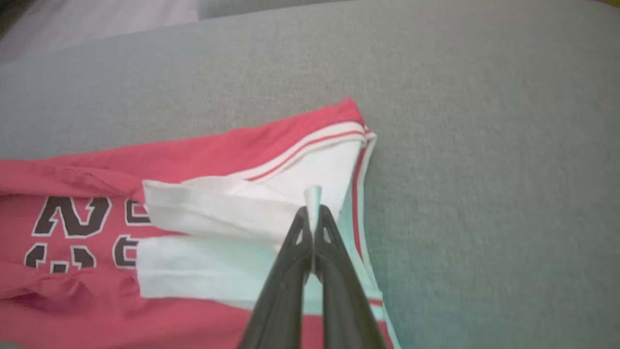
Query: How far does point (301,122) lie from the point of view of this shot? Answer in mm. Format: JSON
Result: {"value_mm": 186}
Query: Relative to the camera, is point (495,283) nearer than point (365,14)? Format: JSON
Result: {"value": true}
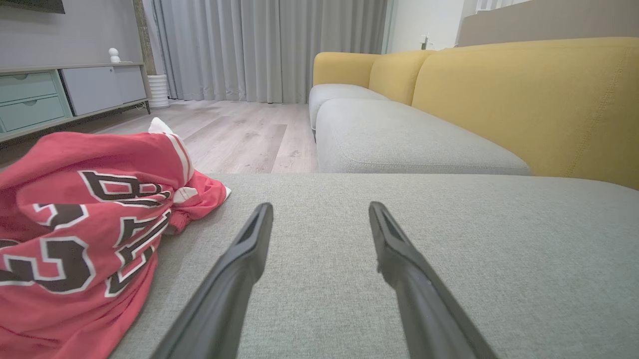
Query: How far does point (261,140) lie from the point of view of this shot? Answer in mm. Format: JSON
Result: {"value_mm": 1856}
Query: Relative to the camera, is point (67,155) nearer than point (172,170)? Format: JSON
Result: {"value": true}
